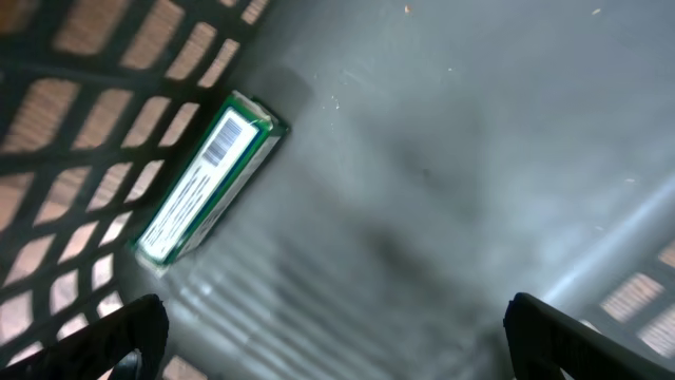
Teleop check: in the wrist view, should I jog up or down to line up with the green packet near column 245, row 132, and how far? You need 26 millimetres up.
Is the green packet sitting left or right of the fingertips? Left, I think.
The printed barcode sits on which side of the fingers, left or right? That's left.
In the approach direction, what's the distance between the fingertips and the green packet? Close to 85 millimetres.
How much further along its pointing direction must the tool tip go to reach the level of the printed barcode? Approximately 82 millimetres.
